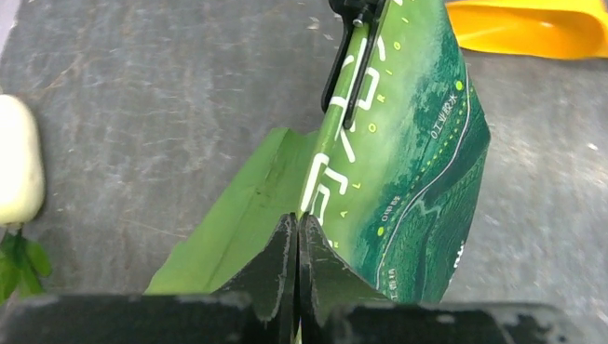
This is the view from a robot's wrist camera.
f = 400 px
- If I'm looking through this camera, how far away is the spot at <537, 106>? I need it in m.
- 0.320 metres
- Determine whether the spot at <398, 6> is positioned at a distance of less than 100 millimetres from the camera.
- no
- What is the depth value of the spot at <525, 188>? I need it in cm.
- 31.5 centimetres
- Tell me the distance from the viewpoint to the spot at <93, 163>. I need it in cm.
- 39.9 centimetres
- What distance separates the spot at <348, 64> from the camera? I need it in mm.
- 156 millimetres
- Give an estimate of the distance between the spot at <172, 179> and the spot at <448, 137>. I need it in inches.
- 10.4 inches
